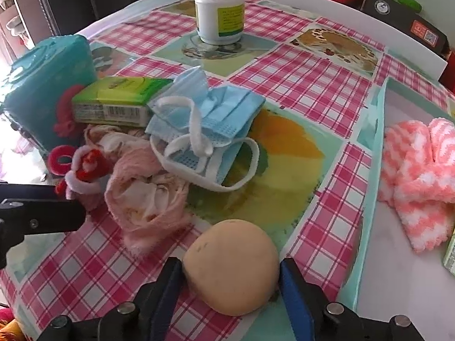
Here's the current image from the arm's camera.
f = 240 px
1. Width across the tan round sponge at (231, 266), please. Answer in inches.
About 1.8 inches across.
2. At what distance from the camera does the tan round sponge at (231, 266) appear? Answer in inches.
I'd say 4.3 inches.
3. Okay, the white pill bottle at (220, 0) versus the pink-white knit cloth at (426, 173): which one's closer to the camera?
Should be the pink-white knit cloth.
